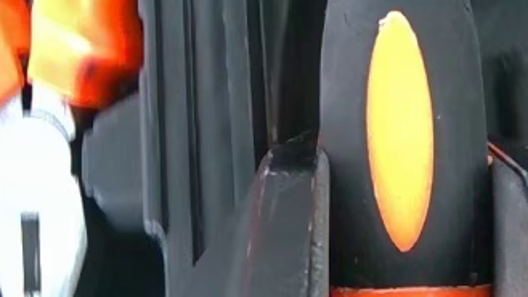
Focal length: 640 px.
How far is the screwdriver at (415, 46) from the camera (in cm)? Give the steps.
Physical span ≈ 2.0 cm
Edges: (323, 51), (477, 44)
Span in the image = √((477 - 323)² + (51 - 44)²) = 154 px
Depth = focal length × physical span / span in the image = 640 × 2.0 / 154 = 8.3 cm
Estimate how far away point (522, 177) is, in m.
0.08
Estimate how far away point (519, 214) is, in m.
0.07
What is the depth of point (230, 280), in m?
0.06
